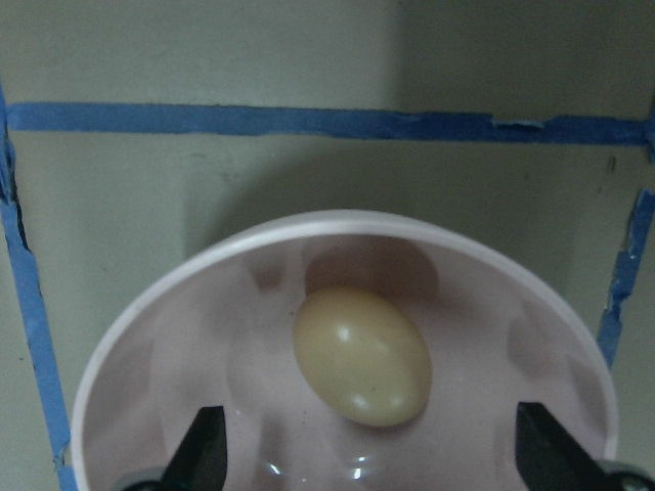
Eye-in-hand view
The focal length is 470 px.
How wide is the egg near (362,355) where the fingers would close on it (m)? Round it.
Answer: 0.05m
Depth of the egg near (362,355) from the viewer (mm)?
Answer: 157mm
